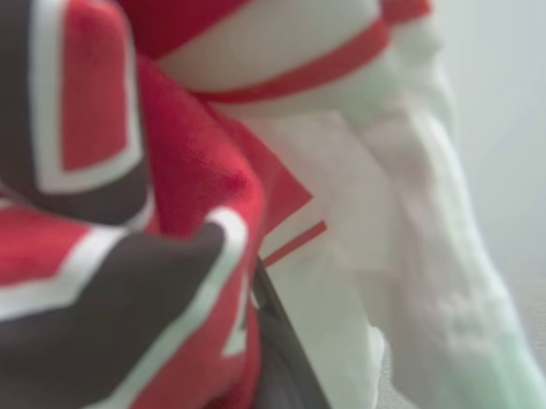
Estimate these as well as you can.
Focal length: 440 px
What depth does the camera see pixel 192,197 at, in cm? About 7.1 cm.
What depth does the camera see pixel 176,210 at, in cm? About 7.2 cm.
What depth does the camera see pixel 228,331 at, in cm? About 6.3 cm.
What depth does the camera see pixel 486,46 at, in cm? About 98.6 cm.
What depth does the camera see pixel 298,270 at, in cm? About 9.8 cm.
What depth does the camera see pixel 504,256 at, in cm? About 115.3 cm.
